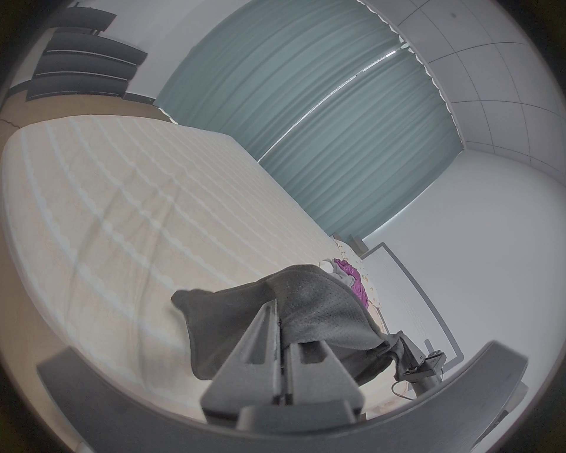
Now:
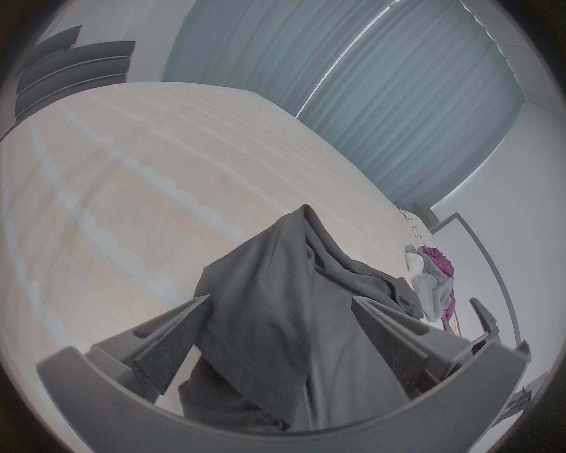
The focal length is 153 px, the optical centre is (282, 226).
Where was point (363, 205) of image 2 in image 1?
[292, 227]
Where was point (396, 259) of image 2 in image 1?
[310, 261]
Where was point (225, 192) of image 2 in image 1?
[221, 207]
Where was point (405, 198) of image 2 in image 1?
[341, 231]
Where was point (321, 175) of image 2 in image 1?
[266, 206]
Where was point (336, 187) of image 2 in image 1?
[273, 214]
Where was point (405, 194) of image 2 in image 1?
[341, 227]
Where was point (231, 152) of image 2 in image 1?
[221, 189]
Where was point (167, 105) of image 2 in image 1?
[188, 151]
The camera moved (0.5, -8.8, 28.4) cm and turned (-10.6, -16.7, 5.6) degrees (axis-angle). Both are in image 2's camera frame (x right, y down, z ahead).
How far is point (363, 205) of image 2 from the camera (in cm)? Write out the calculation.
Match in image 1: (292, 227)
Lens distortion: too large to triangulate
Depth ≈ 47.8 cm
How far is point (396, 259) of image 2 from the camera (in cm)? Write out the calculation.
Match in image 1: (310, 261)
Lens distortion: too large to triangulate
Depth ≈ 37.5 cm
